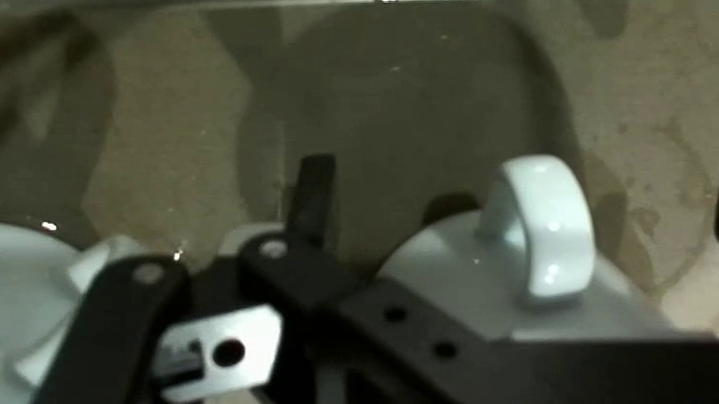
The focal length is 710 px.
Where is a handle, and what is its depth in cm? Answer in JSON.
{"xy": [535, 202], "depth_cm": 15.7}
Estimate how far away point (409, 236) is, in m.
0.205
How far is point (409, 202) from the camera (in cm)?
20.1
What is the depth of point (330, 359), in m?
0.094
